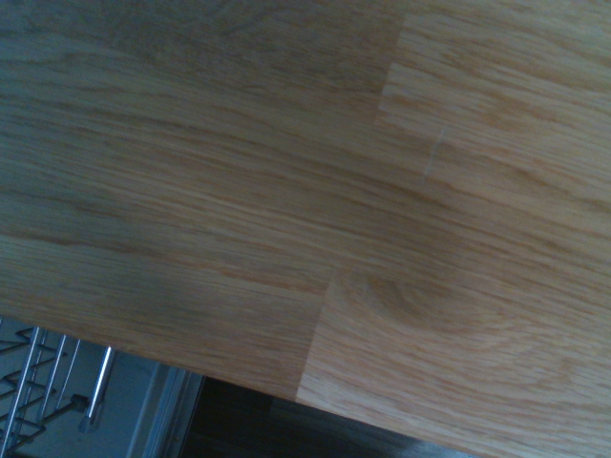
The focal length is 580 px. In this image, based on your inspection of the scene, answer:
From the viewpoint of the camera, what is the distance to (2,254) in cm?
21.2

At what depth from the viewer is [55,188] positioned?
21.4 cm

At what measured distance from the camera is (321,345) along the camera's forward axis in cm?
21.2

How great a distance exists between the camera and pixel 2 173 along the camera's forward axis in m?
0.213
